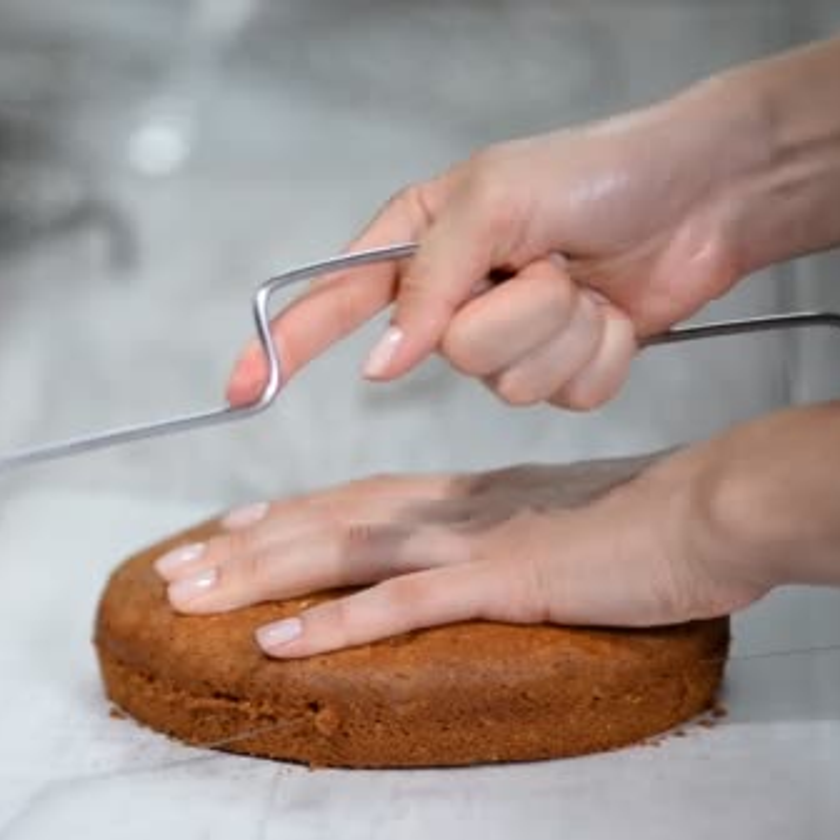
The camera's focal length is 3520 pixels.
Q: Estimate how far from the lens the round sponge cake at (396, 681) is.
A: The camera is 92.6 centimetres from the round sponge cake at (396, 681).
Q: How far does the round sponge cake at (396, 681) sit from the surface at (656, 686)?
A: I get 7.2 centimetres.
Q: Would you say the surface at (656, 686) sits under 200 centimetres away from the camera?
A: yep
